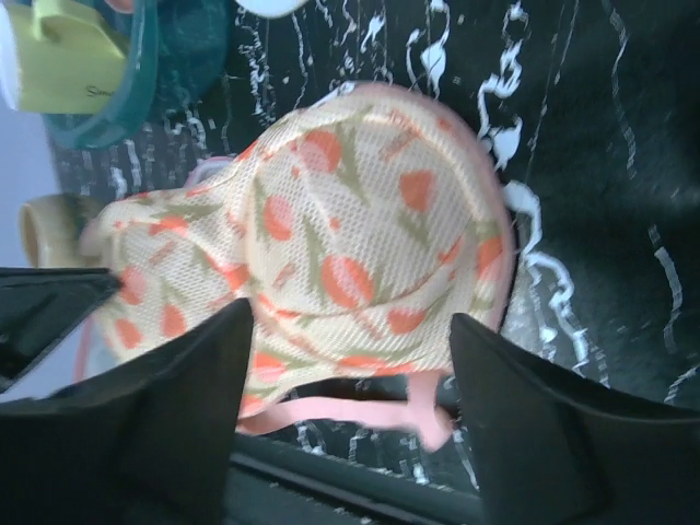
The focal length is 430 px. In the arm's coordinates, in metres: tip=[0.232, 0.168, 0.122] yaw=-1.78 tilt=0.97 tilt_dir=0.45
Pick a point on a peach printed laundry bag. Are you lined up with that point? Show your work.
Peach printed laundry bag: at (358, 223)
Where the gripper would land if it went straight down: (462, 286)
Offset right in the picture ≈ -0.038 m
Offset up in the picture ≈ 0.031 m
Picture right, in the arm's axes = (cos(yaw), sin(yaw)) = (cos(-1.78), sin(-1.78)) = (-0.208, -0.978)
Picture up, in the arm's axes = (-sin(yaw), cos(yaw)) = (0.978, -0.208)
Move = offset right × picture right + offset up × picture up = -0.038 × (-0.208, -0.978) + 0.031 × (0.978, -0.208) = (0.038, 0.031) m
Goal = tip + move = (0.232, 0.168) + (0.038, 0.031) = (0.270, 0.199) m
Length of the move = √(0.038² + 0.031²) = 0.049 m
Lined up (within 0.02 m)? 0.049 ≥ 0.02, so no
